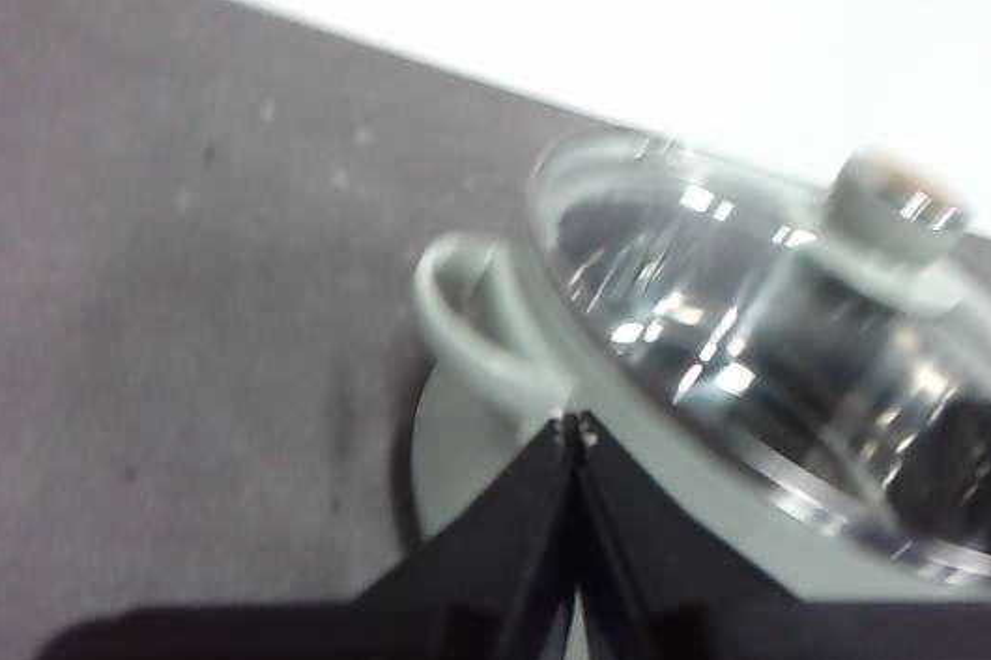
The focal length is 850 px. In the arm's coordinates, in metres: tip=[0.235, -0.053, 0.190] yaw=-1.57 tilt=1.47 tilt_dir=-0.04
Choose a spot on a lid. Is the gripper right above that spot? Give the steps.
Lid: pixel (915, 444)
Where the gripper would land: below the image
Gap right in the image ≈ 0.205 m
Gap up in the image ≈ 0.203 m
Image right, in the arm's axes = (cos(yaw), sin(yaw)) = (cos(-1.57), sin(-1.57)) = (0.001, -1.000)
Image up, in the arm's axes = (-sin(yaw), cos(yaw)) = (1.000, 0.001)
Move = gap right × image right + gap up × image up = 0.205 × (0.001, -1.000) + 0.203 × (1.000, 0.001) = (0.203, -0.205) m
New position = tip + move = (0.235, -0.053) + (0.203, -0.205) = (0.438, -0.258) m
Distance to move = √(0.203² + (-0.205)²) = 0.289 m
Lined up (within 0.02 m)? 0.289 ≥ 0.02, so no
